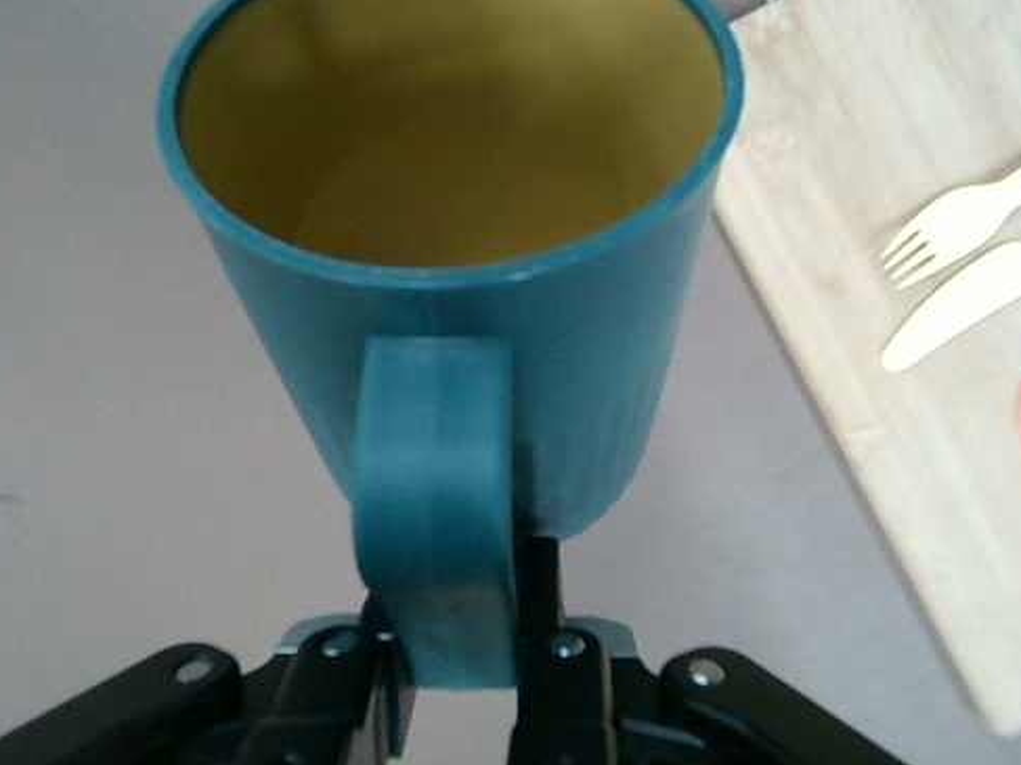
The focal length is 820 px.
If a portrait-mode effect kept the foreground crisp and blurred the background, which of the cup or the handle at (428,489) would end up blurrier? the cup
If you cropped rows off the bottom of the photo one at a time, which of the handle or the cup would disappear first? the handle
